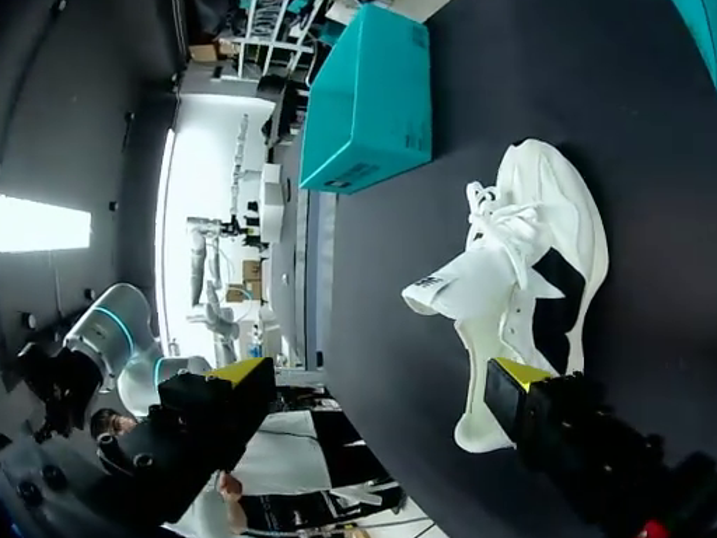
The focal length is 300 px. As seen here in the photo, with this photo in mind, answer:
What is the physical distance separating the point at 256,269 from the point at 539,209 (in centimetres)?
435.5

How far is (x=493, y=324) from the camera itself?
0.670ft

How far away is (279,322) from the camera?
2.125 meters

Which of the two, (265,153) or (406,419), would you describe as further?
(265,153)

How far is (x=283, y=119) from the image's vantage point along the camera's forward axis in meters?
3.077

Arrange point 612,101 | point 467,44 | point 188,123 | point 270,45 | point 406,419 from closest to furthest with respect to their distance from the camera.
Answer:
point 612,101
point 467,44
point 406,419
point 270,45
point 188,123

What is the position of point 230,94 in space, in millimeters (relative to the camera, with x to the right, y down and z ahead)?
(-2111, -2723, 3774)

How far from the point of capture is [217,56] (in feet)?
10.795

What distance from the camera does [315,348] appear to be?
131.4cm

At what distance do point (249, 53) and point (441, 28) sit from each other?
429.5cm

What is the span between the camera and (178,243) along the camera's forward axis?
393.9cm

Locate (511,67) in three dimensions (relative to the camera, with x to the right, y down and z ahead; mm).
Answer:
(188, -252, 268)

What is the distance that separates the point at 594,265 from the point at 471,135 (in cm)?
24.9

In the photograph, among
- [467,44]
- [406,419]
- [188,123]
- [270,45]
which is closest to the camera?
[467,44]

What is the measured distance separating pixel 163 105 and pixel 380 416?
17.275ft

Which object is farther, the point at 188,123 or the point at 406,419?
the point at 188,123

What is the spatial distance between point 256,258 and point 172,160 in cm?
212.8

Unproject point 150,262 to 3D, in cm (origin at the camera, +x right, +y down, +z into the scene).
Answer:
(-330.2, -5.1, 381.3)

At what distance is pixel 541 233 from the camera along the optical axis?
199 mm

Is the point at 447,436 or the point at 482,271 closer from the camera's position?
the point at 482,271

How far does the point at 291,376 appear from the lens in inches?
82.91

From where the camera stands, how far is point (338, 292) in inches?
33.93

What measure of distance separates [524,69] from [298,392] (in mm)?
2587
